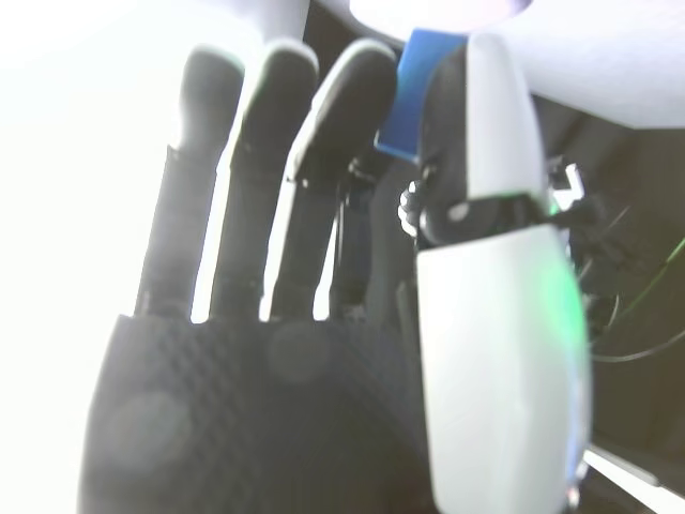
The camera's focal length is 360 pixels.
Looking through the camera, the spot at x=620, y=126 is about 735 millimeters away.
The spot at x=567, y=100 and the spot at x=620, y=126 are 182 millimeters apart.
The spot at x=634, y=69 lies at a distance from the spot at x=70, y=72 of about 593 millimeters.
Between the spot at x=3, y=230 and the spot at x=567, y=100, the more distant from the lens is the spot at x=567, y=100.
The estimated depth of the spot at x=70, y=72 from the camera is 346 millimeters.
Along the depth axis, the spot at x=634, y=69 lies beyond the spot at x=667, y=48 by 81 millimeters.
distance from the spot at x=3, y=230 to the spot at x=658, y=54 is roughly 663 millimeters
